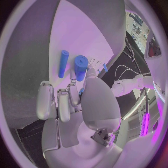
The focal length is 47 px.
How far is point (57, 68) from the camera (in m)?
0.09
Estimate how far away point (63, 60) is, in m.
0.07
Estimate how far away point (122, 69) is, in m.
0.57
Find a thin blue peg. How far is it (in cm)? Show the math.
Location: (63, 63)
Edges: (61, 77), (65, 50)
Apparent size = √((65 − 61)² + (77 − 50)²) = 27 px
Actual size ≈ 4.7 cm
Depth = focal length × actual size ÷ apparent size = 47 × 4.7 ÷ 27 = 8.2 cm
